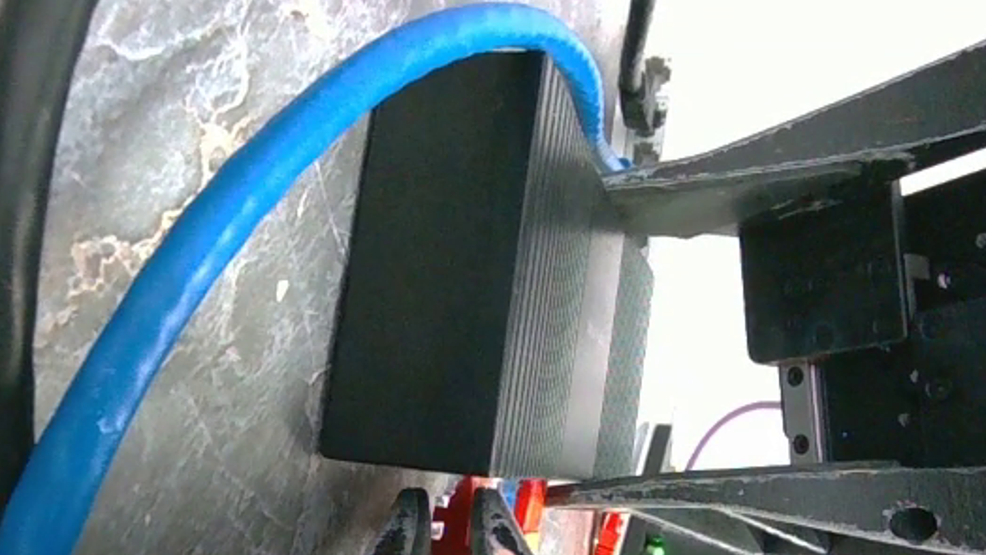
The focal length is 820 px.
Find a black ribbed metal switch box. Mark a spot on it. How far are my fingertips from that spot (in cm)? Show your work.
Where the fingertips would meet: at (450, 503), depth ≈ 14.9 cm
Black ribbed metal switch box: at (484, 380), depth ≈ 12.0 cm
Ahead = object depth − fingertip depth = 12.0 − 14.9 = -2.9 cm
Right of the fingertips ≈ 0.5 cm
Down from the fingertips ≈ -2.2 cm
Straight-line distance = √(ahead² + right² + down²) = √((-2.9)² + 0.5² + (-2.2)²) = 3.7 cm
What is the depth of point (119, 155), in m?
0.08
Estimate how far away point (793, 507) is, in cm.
18.1
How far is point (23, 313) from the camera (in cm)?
7.1
